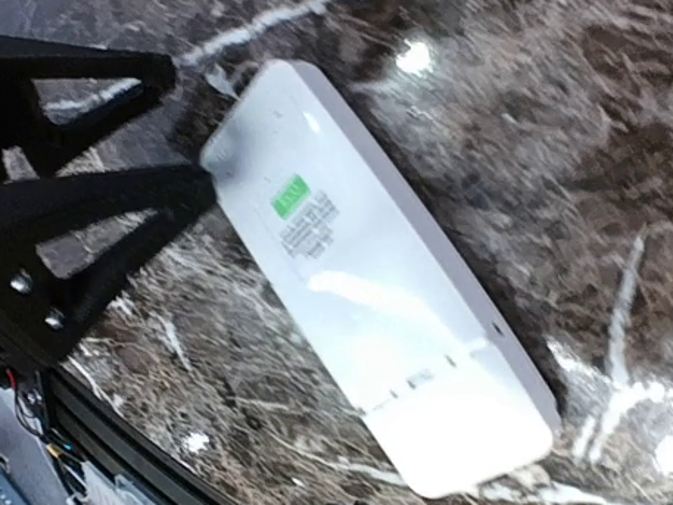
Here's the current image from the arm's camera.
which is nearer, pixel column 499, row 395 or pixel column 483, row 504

pixel column 499, row 395

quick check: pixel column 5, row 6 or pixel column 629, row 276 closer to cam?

pixel column 629, row 276

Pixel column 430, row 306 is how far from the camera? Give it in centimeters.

13.3

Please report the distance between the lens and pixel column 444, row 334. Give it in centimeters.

13.3

